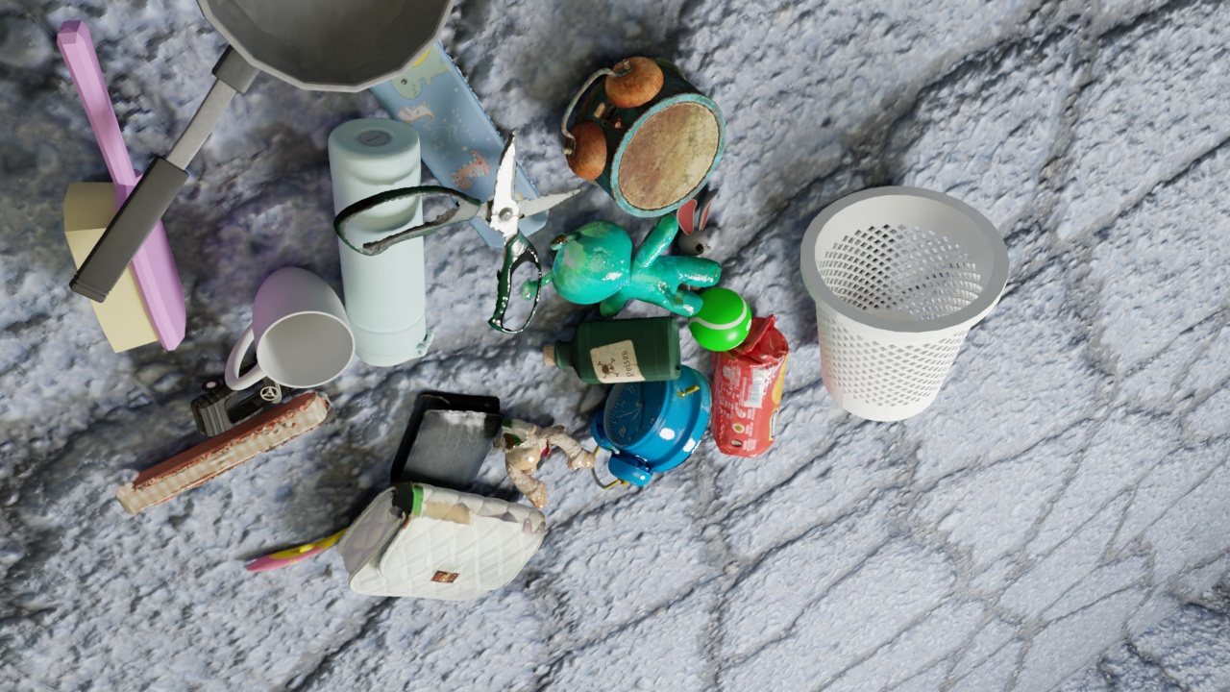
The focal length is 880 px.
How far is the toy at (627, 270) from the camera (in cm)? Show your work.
Edge pixels: (542, 277), (720, 277)
Real span ~ 16.4 cm
Span in pixels = 720 - 542 = 178 px
Depth = focal length * real span / span in pixels = 880 * 16.4 / 178 = 81.1 cm
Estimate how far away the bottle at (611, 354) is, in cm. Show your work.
Edge pixels: (543, 355), (680, 348)
Real span ~ 13.3 cm
Span in pixels = sqrt((680 - 543)**2 + (355 - 348)**2) = 137 px
Depth = focal length * real span / span in pixels = 880 * 13.3 / 137 = 85.4 cm
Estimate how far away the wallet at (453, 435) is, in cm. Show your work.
Edge pixels: (391, 483), (498, 399)
Real span ~ 13.7 cm
Span in pixels = sqrt((498 - 391)**2 + (483 - 399)**2) = 136 px
Depth = focal length * real span / span in pixels = 880 * 13.7 / 136 = 88.6 cm
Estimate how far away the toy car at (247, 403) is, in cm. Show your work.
Edge pixels: (198, 431), (283, 386)
Real span ~ 8.0 cm
Span in pixels = sqrt((283 - 198)**2 + (431 - 386)**2) = 96 px
Depth = focal length * real span / span in pixels = 880 * 8.0 / 96 = 73.3 cm
